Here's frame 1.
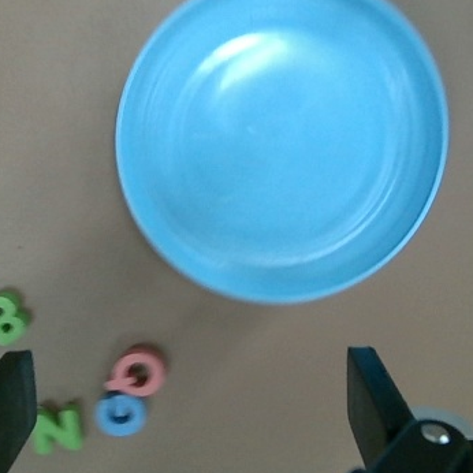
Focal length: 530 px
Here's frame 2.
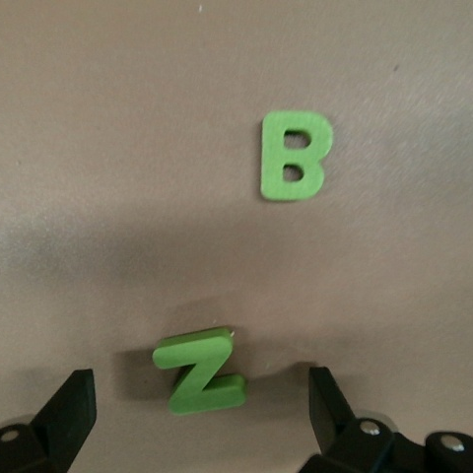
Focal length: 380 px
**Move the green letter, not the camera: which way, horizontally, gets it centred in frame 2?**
Left

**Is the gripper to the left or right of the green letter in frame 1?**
Right

